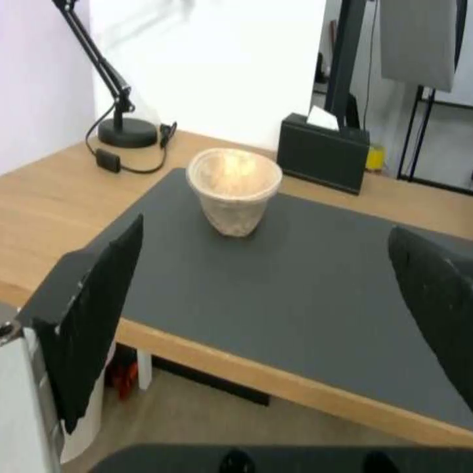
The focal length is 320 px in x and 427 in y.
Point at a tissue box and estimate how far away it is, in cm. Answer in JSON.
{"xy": [318, 155], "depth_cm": 72.4}
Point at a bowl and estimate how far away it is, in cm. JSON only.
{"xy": [234, 181], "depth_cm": 57.7}
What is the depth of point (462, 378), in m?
0.089
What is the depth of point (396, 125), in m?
2.909
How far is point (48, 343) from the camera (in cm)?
7.6
